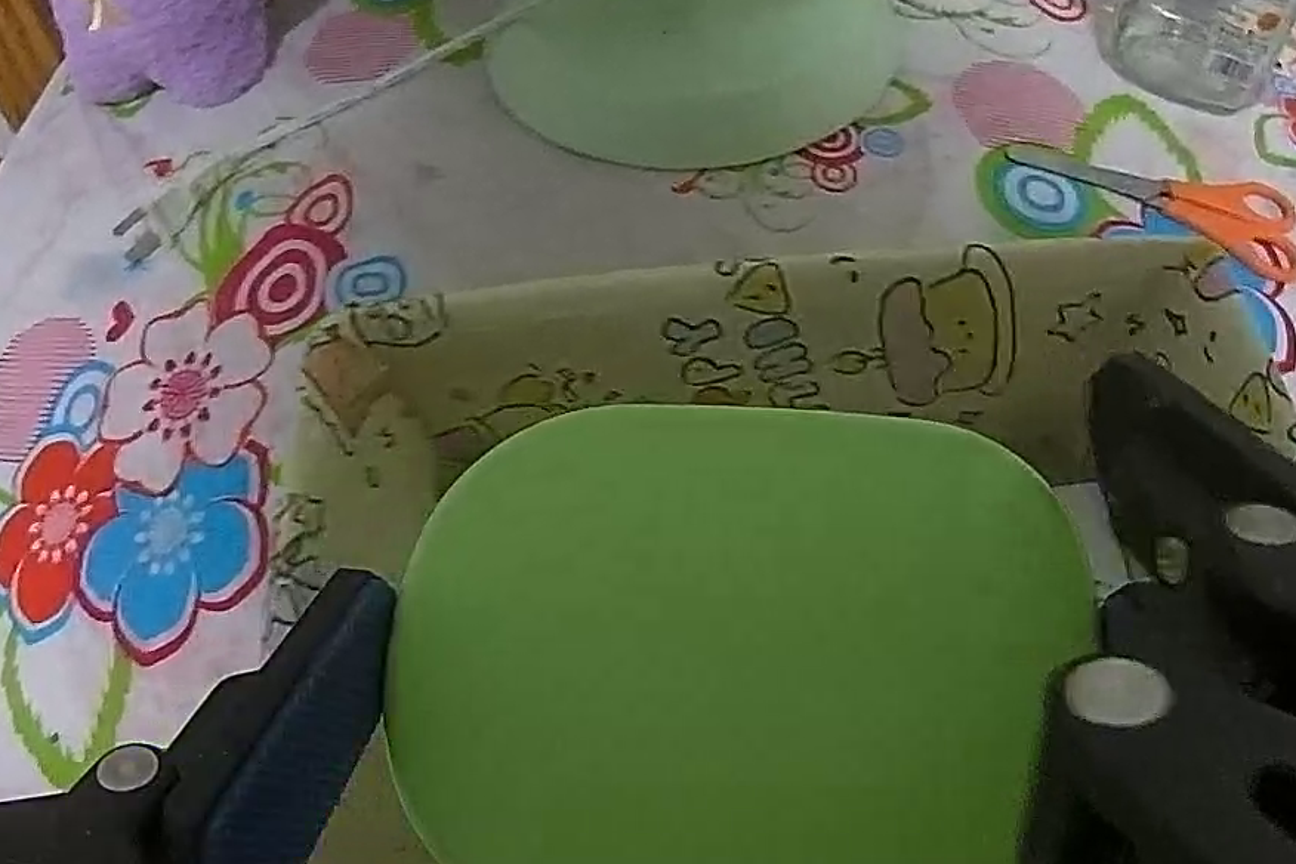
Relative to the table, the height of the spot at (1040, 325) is 8 cm.
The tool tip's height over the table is 11 cm.
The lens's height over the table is 24 cm.
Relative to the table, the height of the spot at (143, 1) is 6 cm.
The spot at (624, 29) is 2 cm above the table.
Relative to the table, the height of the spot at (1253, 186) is 0 cm.
